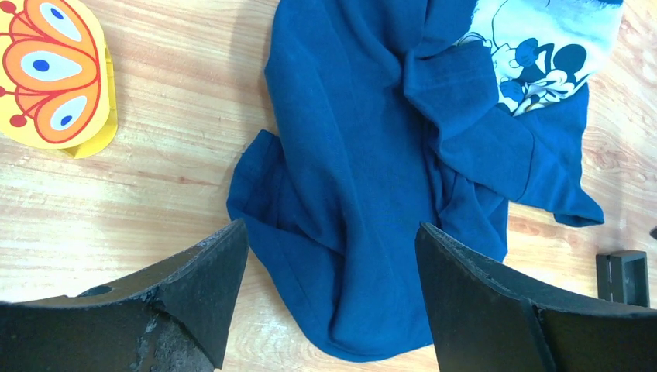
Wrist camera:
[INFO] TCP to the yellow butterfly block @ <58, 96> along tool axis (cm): 2.8
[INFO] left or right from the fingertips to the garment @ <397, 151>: right
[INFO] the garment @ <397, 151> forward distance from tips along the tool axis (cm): 8.3
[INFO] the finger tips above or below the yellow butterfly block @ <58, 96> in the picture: below
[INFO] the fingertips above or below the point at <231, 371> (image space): above
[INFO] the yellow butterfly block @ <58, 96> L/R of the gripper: left
